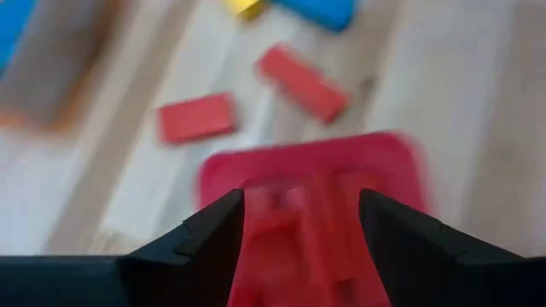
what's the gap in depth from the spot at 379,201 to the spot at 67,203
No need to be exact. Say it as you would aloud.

thirteen centimetres

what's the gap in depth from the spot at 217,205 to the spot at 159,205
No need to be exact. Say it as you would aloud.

thirteen centimetres

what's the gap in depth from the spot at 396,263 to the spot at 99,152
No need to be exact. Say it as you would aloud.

fifteen centimetres

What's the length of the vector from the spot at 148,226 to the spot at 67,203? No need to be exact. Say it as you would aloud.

seven centimetres

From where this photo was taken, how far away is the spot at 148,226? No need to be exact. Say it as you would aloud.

twenty-two centimetres

